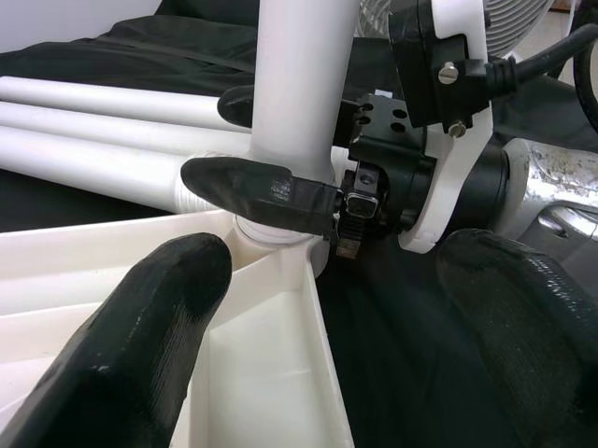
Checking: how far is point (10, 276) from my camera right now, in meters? 0.203 m
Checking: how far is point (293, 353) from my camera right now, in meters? 0.190 m
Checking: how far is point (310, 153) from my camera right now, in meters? 0.173 m
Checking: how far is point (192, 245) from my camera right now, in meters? 0.087 m
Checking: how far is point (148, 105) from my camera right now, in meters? 0.325 m
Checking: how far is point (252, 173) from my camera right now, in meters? 0.157 m
